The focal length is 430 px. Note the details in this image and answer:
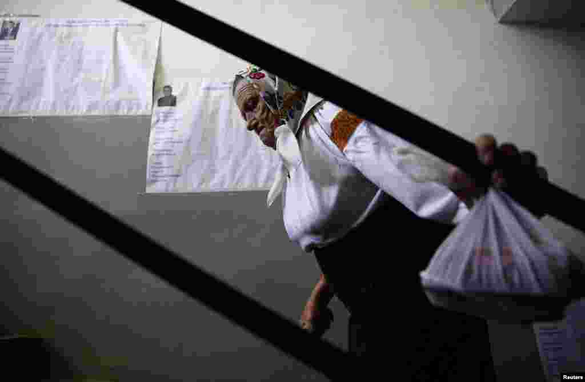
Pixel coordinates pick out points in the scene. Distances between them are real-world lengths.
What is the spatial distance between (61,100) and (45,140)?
0.62ft

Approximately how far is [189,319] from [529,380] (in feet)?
4.25

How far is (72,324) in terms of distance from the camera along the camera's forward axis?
160 cm

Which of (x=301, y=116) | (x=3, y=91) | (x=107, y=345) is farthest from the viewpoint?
(x=3, y=91)

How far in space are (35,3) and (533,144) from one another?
2347 mm

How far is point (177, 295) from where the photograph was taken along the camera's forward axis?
1.65 metres

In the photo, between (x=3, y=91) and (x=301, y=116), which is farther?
(x=3, y=91)

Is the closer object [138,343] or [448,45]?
[138,343]

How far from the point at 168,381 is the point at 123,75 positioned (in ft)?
4.26

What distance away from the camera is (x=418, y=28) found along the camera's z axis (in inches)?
79.4

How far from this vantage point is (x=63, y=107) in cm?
187

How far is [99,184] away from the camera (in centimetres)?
180

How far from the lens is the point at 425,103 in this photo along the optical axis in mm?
1922

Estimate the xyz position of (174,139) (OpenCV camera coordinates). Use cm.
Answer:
(-51, -22, 185)

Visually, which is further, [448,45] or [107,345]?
[448,45]

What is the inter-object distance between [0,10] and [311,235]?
1.96 meters

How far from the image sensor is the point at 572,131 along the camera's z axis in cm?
189

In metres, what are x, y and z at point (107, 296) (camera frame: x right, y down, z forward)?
(-0.71, 0.40, 1.64)

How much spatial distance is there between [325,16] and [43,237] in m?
1.56

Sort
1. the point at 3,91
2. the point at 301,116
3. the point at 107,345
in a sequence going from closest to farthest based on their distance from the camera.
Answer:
the point at 301,116
the point at 107,345
the point at 3,91

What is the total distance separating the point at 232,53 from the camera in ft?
1.63

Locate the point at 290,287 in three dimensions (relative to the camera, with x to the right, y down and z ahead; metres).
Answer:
(-0.01, 0.38, 1.69)

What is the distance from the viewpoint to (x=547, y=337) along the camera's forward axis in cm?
164
